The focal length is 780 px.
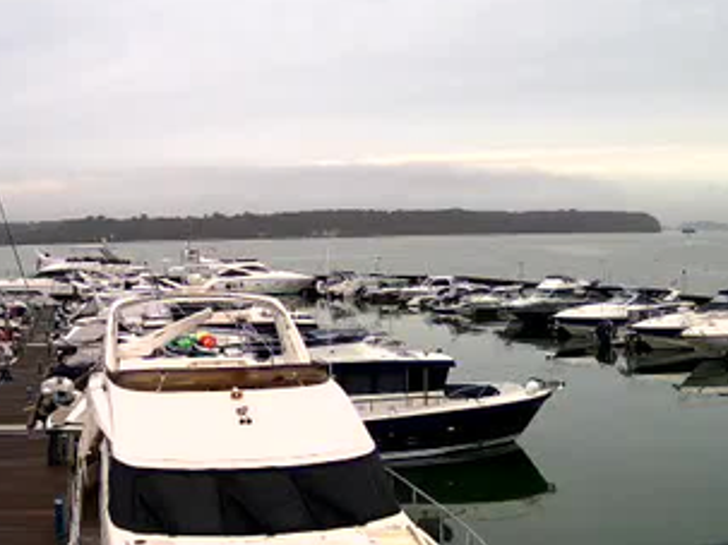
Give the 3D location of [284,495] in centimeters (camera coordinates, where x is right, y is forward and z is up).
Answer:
(-75, 729, -212)

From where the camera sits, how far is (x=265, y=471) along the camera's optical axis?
7.41m

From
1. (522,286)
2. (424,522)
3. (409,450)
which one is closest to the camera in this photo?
(424,522)

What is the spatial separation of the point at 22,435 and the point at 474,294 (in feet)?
132

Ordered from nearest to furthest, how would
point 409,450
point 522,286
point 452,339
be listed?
point 409,450
point 452,339
point 522,286

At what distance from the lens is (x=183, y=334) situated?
66.4 ft

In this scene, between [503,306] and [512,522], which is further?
[503,306]

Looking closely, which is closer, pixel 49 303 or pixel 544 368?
pixel 544 368

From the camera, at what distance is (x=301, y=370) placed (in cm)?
974

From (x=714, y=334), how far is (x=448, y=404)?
65.5ft

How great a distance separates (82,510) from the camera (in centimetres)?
886

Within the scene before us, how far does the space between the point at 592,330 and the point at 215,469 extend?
35.6 m

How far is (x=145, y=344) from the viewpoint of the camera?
16909mm

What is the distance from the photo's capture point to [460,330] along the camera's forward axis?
4536 cm

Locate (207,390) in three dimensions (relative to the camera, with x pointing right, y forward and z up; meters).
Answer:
(-1.89, 9.28, -1.43)

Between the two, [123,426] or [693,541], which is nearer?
[123,426]

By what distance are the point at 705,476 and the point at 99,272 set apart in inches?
1755

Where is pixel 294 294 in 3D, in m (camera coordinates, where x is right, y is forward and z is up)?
(-5.31, 58.74, -1.66)

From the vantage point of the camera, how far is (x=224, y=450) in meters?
7.58

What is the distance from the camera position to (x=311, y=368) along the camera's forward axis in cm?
986

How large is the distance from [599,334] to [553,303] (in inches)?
219

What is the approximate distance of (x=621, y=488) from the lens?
58.5 ft

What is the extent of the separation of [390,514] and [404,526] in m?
0.20
